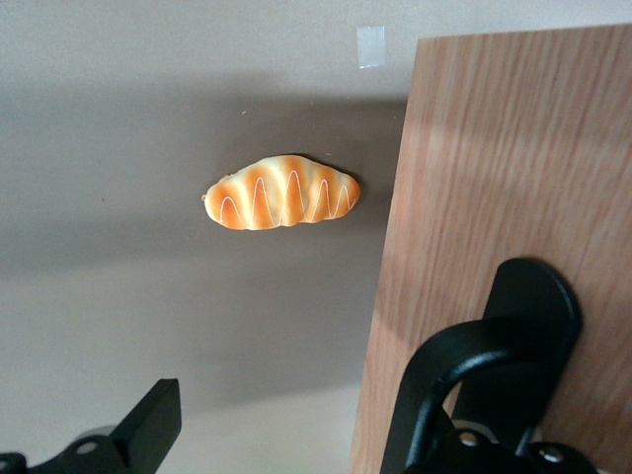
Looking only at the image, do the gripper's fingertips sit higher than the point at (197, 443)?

Yes.

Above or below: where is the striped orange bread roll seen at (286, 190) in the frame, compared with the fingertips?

The striped orange bread roll seen at (286, 190) appears above the fingertips in the frame.

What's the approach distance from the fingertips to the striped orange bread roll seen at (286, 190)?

16.5 centimeters in the pointing direction.

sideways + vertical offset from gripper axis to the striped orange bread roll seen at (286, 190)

You'd move 1.3 centimeters to the left and 6.9 centimeters up.

